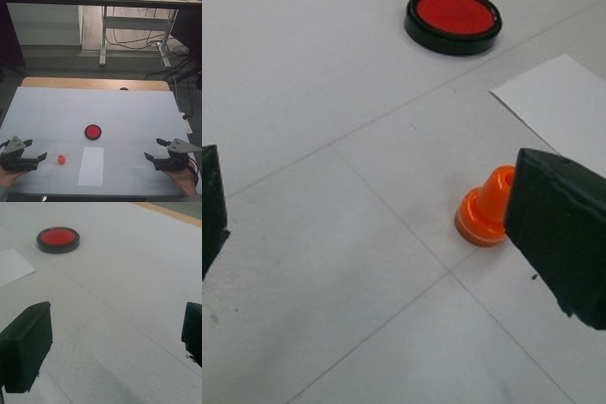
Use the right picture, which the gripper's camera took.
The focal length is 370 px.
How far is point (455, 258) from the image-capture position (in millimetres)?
169

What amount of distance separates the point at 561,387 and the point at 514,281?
4.2 centimetres

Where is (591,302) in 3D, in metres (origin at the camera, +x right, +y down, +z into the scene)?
(0.037, 0.020, 0.080)

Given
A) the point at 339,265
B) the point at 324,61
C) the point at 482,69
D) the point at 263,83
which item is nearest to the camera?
the point at 339,265

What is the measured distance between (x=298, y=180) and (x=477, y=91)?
13.1 centimetres

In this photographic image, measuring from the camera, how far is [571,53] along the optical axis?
284mm

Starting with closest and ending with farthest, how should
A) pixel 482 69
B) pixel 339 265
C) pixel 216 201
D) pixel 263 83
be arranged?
pixel 216 201 < pixel 339 265 < pixel 263 83 < pixel 482 69

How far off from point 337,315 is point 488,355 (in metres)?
0.060

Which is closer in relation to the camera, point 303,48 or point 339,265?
point 339,265

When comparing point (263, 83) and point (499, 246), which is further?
point (263, 83)

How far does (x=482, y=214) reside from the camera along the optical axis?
6.63 inches

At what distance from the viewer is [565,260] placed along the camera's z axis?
3.41 inches

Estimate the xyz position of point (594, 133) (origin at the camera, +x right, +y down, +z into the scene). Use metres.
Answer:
(0.110, -0.040, 0.236)

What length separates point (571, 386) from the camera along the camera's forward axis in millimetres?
149

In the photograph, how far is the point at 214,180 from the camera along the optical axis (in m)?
0.088

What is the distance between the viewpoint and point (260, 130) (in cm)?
18.7

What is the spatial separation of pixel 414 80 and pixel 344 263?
135mm

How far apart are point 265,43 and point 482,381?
0.228m

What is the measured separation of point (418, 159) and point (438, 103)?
0.159 feet

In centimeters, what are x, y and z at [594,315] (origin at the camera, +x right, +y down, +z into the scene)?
(3.7, 2.3, 8.0)

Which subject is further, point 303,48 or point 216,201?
point 303,48

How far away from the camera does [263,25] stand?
0.786 feet

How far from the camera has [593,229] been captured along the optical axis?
0.259 feet
